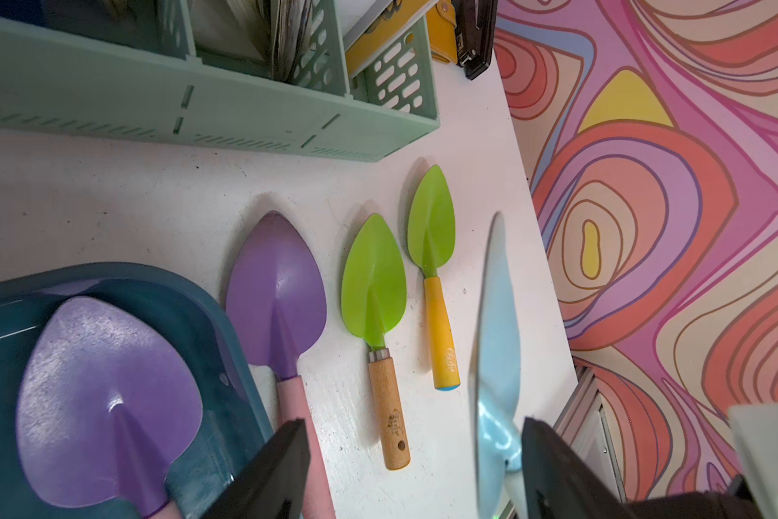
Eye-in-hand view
Facing the lens head-on, would the purple shovel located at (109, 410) be off to your left or right?
Options: left | right
Answer: right
From the camera's view, the pink handle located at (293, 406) is not on which side of the purple shovel: left or right?
Options: right | left
Answer: left
Viewing the camera frame through a mirror by mistake, on which side of the gripper would the pink handle seem to be, right or left?
Options: left | right
Answer: right
